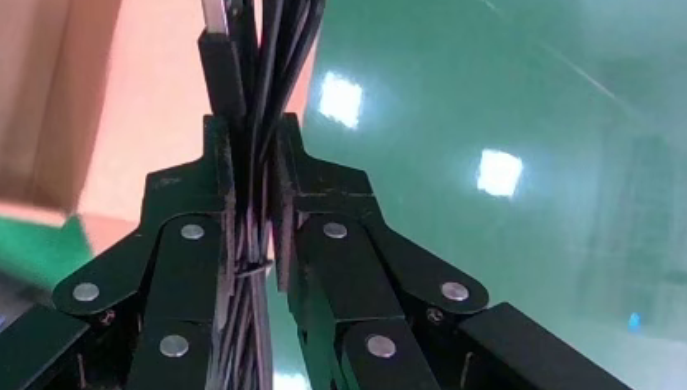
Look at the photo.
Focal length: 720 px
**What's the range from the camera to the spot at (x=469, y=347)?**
10.1 centimeters.

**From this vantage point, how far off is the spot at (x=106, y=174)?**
41.1 centimeters.

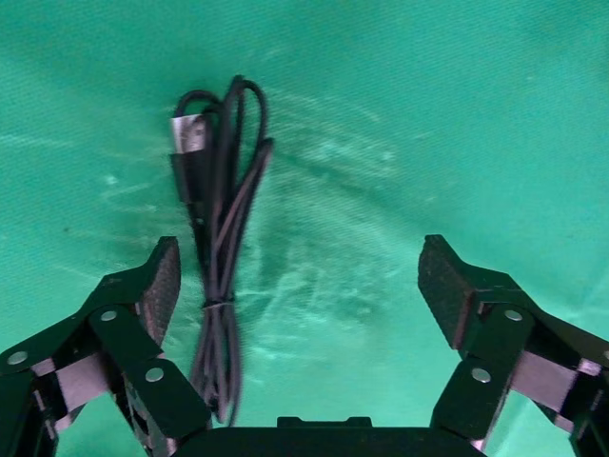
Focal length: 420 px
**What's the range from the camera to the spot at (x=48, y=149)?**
14.1 centimeters.

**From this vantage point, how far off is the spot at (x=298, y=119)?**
16.4 centimeters.

